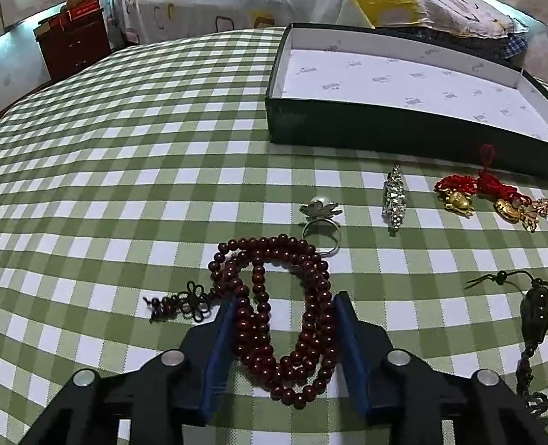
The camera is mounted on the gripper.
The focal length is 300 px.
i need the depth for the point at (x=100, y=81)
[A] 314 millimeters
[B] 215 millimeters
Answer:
A
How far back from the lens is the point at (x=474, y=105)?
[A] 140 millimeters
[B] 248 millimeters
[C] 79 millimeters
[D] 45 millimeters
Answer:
B
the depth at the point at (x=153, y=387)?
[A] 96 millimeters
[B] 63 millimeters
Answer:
B
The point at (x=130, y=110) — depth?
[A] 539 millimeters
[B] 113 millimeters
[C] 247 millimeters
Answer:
C
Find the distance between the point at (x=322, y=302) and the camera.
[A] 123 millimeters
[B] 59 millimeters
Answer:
A
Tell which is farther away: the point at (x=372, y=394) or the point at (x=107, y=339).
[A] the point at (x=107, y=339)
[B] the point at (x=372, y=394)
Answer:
A
